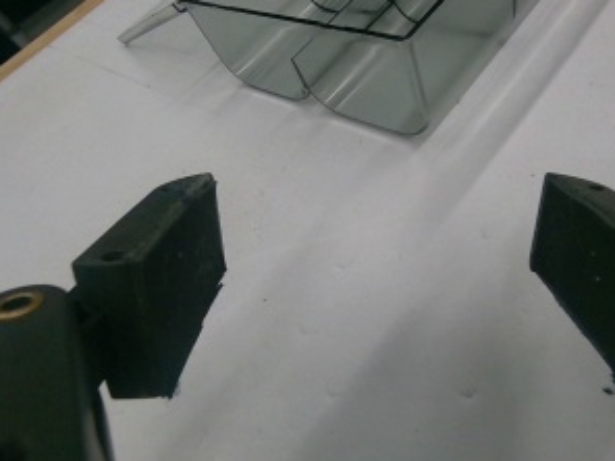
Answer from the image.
Which one is less deep in the scene, the point at (352,349) or the point at (289,138)?
the point at (352,349)
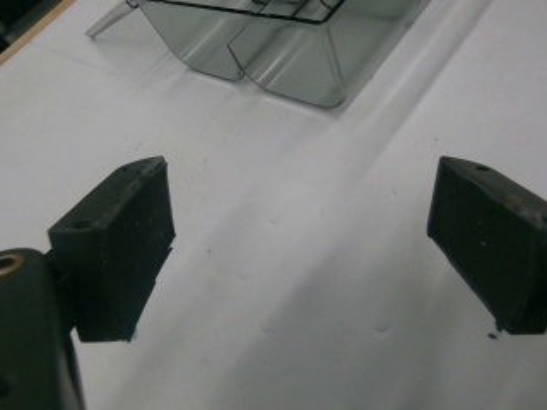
Which one is less deep in the scene, the point at (354,216) or the point at (510,185)?
the point at (510,185)
